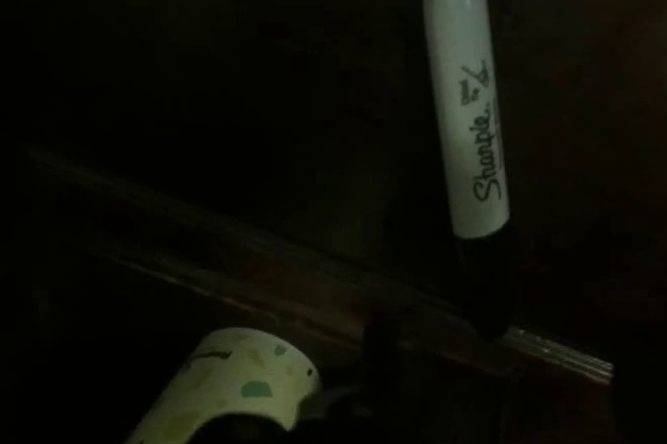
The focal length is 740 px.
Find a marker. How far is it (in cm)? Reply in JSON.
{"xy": [455, 6], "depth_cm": 20.4}
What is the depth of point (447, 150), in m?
0.23
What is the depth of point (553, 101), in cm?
22.9
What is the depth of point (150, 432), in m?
0.26
